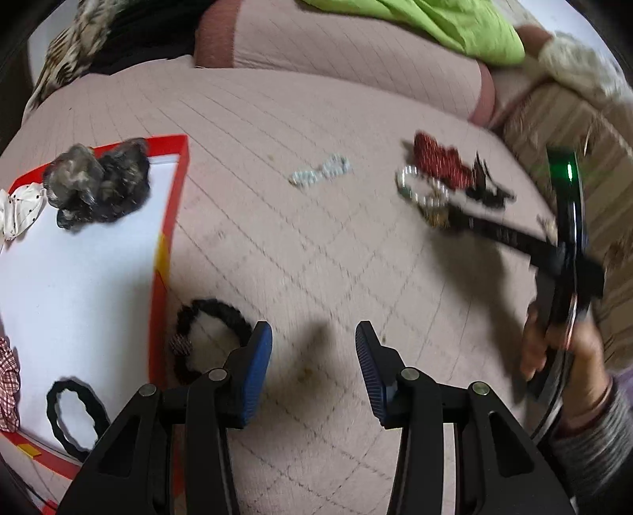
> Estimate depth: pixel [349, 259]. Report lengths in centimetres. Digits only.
18.4
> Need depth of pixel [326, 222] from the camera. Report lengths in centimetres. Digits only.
19.7
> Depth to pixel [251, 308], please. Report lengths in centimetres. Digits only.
14.9
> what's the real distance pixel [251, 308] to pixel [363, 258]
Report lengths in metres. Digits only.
0.093
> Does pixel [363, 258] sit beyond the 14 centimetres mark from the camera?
Yes
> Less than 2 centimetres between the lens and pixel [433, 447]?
No
